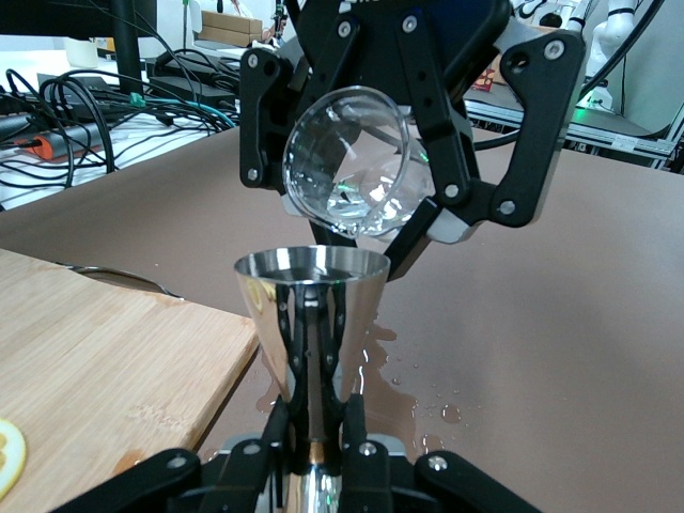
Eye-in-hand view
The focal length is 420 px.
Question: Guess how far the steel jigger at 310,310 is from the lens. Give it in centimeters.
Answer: 10.5 centimeters

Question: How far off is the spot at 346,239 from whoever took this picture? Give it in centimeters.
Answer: 20.9 centimeters

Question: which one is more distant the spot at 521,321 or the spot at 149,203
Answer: The spot at 149,203

